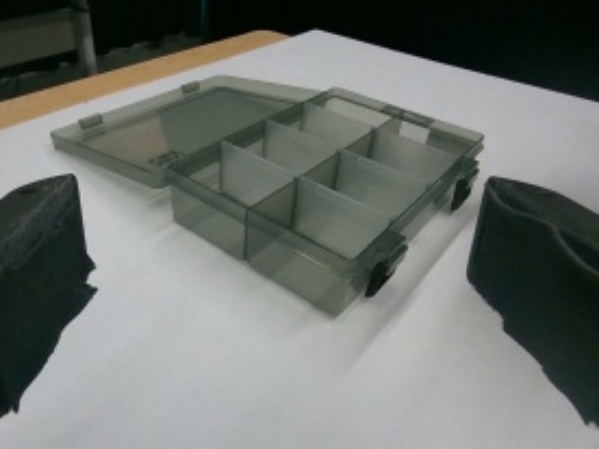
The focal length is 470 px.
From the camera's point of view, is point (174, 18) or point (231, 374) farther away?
point (174, 18)
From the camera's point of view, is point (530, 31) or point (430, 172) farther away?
point (530, 31)
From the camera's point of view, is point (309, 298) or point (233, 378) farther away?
point (309, 298)
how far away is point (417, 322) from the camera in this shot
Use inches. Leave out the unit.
10.3
